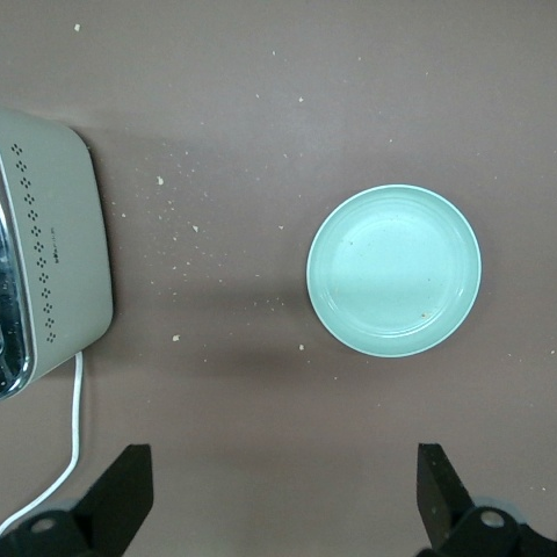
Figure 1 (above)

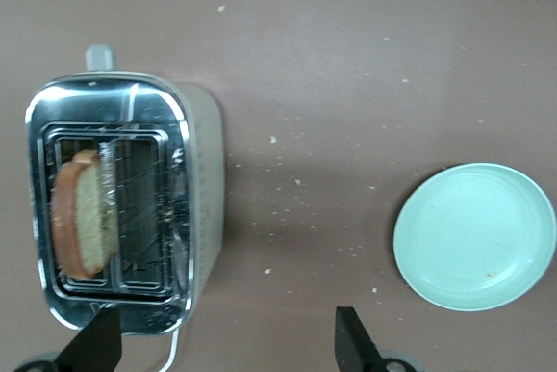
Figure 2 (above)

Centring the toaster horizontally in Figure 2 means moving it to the right.
